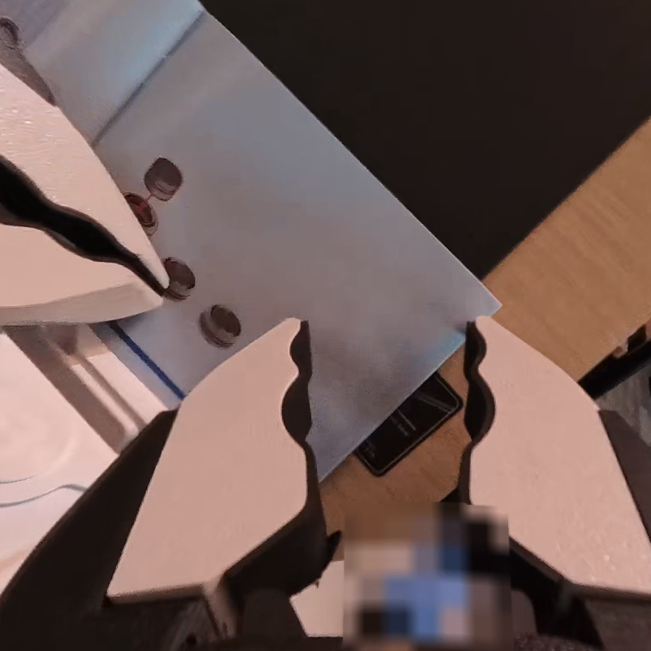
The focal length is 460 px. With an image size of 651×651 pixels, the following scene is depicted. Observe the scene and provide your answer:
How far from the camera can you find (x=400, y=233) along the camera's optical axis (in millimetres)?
143

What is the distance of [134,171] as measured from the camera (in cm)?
16.4

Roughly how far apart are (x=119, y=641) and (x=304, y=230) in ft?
0.384

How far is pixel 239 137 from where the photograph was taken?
6.10 inches

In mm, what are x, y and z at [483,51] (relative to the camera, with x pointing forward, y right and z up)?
(135, 48, 80)

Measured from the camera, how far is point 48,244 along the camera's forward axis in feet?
0.419

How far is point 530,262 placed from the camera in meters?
0.134

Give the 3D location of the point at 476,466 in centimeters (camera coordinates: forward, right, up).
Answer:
(7.6, 2.7, -2.5)

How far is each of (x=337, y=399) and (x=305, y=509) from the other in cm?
8.0

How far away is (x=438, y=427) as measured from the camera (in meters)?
0.146

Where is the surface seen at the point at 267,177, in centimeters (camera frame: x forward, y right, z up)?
(15.3, -1.6, 4.6)

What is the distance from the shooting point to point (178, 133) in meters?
0.160

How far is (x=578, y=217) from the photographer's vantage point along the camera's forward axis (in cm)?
13.0

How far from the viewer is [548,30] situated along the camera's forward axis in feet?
0.425
